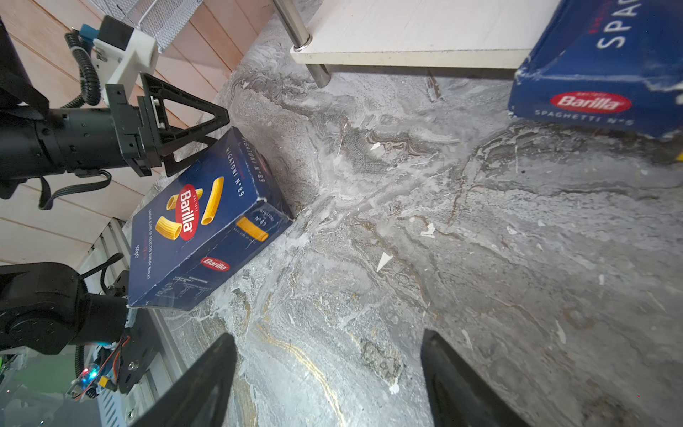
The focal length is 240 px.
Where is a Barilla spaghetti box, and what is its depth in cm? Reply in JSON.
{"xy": [219, 212], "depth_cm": 26.0}
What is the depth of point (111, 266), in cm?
47.7
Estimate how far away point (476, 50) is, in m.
0.195
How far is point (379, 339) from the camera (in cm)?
20.2
